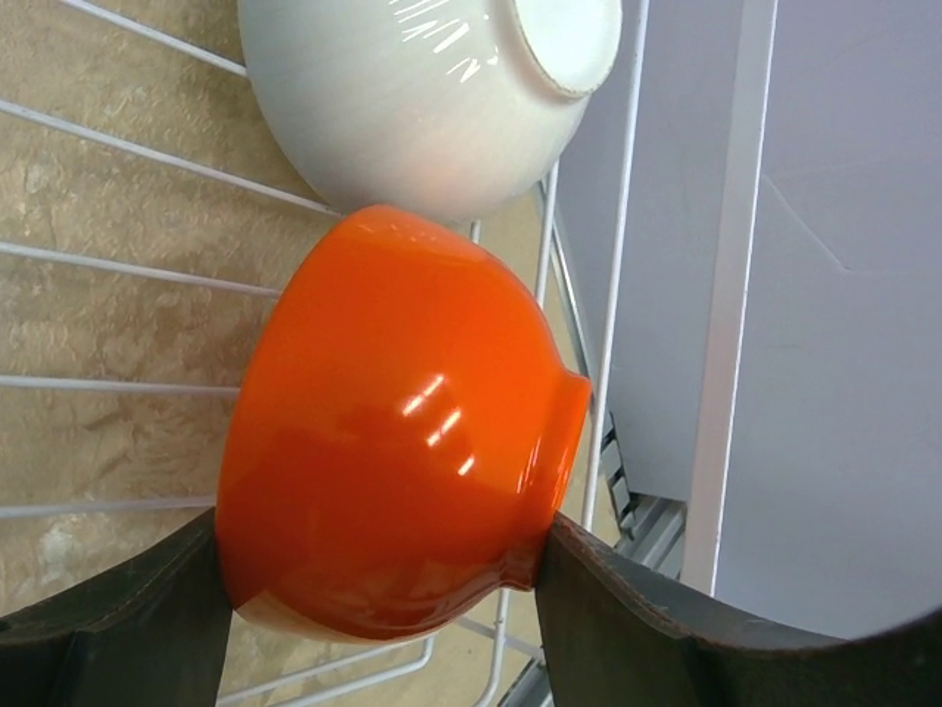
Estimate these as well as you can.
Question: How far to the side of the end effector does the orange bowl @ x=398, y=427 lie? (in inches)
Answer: right 0.1

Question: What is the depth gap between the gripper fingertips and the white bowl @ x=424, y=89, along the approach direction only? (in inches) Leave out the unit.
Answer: 2.9

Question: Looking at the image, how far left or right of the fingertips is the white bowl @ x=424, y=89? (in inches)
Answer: right 0.4

